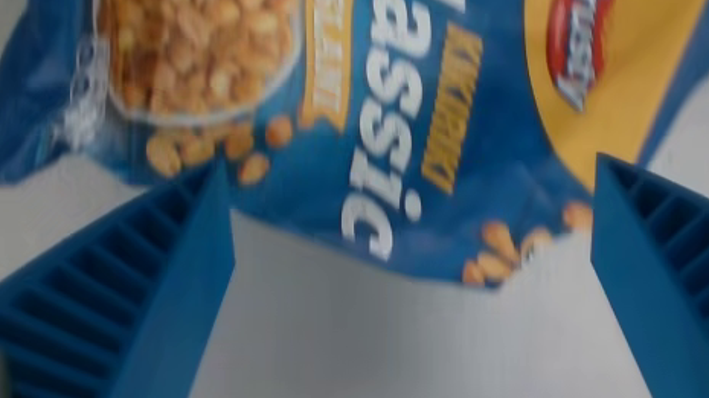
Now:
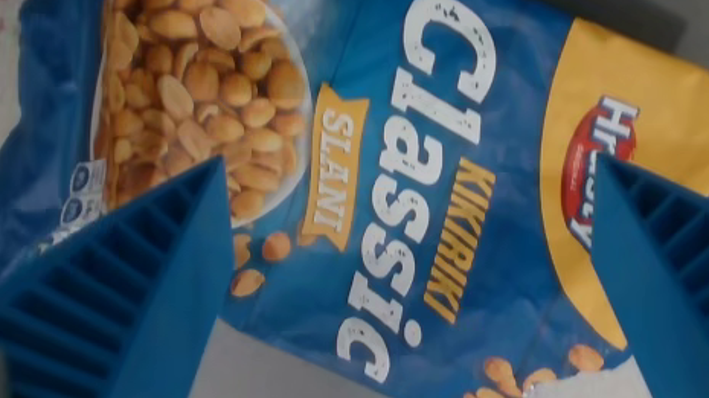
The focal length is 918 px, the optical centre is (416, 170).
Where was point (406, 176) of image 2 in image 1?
[397, 47]
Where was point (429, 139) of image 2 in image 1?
[416, 8]
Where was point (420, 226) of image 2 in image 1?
[413, 98]
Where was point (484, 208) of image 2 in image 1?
[473, 75]
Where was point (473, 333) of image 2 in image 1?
[470, 201]
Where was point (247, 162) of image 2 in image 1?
[245, 45]
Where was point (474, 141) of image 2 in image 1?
[460, 6]
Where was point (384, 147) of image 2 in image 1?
[375, 19]
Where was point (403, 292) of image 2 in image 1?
[401, 166]
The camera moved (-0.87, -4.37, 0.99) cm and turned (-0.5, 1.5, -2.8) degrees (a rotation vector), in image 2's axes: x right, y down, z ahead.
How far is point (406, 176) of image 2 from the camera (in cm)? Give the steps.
Same point in image 1: (397, 47)
Lens distortion: small
Corrected for the turn = (397, 47) rotated by (0.5, -1.5, 2.8) degrees = (379, 37)
Shift in y = 37 - 176 = -139 px
Pixels from centre = 37 - 170 = -133 px
Depth = (focal length * move down - pixels from centre * move ahead) / shift = (918 * (-4.37) - (-133) * 0.99) / (-139) = (-4011.66 - (-131.67)) / (-139) = -3879.99 / (-139) = 27.9 cm
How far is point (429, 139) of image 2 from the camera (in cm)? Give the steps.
Same point in image 1: (416, 8)
Lens distortion: small
Corrected for the turn = (416, 8) rotated by (0.5, -1.5, 2.8) degrees = (400, -1)
Shift in y = -1 - 139 = -140 px
Pixels from centre = -1 - 170 = -171 px
Depth = (focal length * move down - pixels from centre * move ahead) / shift = (918 * (-4.37) - (-171) * 0.99) / (-140) = (-4011.66 - (-169.29)) / (-140) = -3842.37 / (-140) = 27.4 cm
